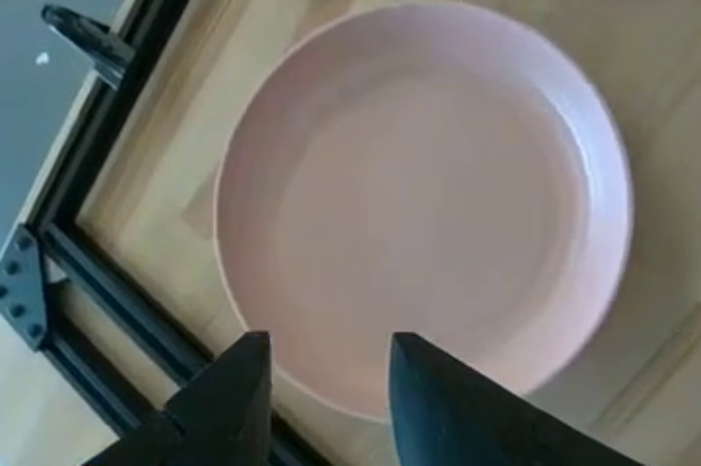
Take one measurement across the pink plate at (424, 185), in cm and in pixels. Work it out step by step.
Real size ≈ 19.6 cm
Edge pixels: (218, 243), (627, 169)
Size in the image = sqrt((627 - 218)^2 + (243 - 169)^2) = 416 px
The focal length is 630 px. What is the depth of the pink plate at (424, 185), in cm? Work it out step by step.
Depth = focal length * real size / size in the image = 630 * 19.6 / 416 = 29.7 cm
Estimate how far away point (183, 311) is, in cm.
38.2
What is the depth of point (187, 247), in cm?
38.0
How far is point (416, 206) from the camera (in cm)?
31.5
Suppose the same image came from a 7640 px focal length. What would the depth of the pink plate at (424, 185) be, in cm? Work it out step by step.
Depth = focal length * real size / size in the image = 7640 * 19.6 / 416 = 360.0 cm
